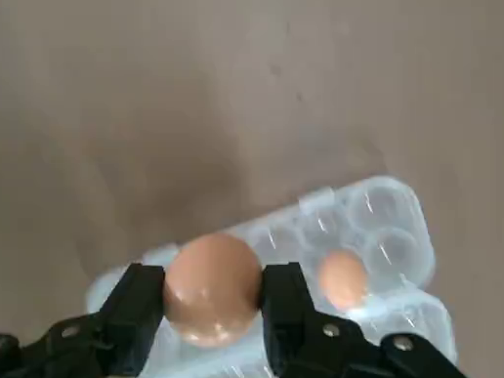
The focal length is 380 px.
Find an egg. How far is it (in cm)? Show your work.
Position in the image: (213, 279)
Endpoints: (212, 233), (212, 346)
Apparent size = 346 - 233 = 113 px
Real size ≈ 3.8 cm
Distance = focal length · real size / apparent size = 380 · 3.8 / 113 = 12.8 cm
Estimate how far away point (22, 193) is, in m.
0.352
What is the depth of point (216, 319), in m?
0.122
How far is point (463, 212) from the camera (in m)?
0.362
